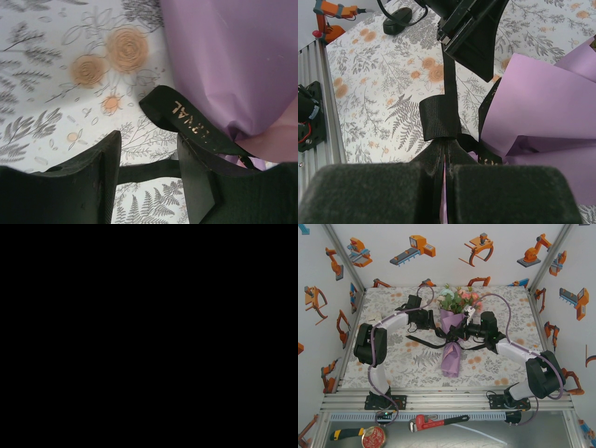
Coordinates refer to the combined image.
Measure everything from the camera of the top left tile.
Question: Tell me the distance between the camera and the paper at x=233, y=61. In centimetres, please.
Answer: 15.1

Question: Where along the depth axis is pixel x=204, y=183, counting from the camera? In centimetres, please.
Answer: 7.0

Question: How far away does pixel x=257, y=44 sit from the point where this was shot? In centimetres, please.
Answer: 15.0

